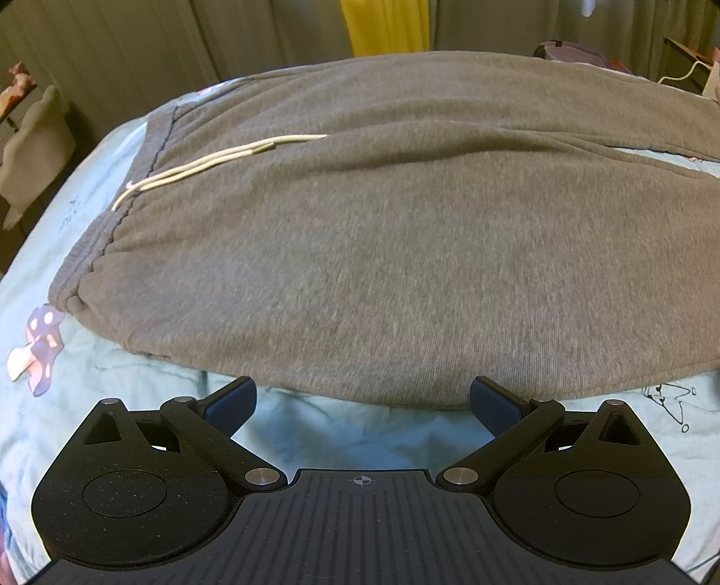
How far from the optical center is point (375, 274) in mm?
197

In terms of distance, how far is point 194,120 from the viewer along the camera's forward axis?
33.6 cm

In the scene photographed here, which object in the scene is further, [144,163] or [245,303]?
[144,163]

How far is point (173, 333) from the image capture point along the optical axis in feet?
0.61

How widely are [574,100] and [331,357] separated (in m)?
0.38

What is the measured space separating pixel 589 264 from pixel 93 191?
551mm

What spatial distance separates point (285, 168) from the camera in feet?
0.84

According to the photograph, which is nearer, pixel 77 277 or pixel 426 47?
pixel 77 277

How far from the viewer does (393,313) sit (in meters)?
0.18

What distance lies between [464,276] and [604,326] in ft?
0.30

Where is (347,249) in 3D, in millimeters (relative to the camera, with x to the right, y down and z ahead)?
(-10, -32, 208)

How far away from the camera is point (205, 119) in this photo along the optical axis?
0.34 meters

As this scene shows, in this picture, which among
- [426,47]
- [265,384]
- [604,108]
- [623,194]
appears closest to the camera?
[265,384]

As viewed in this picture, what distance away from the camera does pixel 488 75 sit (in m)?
0.34

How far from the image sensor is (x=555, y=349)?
6.16 inches

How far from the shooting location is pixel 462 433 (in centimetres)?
15.2

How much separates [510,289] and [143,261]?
10.84 inches

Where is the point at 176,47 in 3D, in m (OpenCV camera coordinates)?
(-0.629, -0.857, 0.758)

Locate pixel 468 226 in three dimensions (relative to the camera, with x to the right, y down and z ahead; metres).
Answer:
(0.068, -0.048, 0.206)

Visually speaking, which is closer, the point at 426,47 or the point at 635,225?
the point at 635,225

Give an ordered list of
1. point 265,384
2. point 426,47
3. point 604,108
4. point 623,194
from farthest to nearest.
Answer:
point 426,47, point 604,108, point 623,194, point 265,384

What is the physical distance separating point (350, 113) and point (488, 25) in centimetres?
106.1

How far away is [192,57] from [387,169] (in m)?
1.10
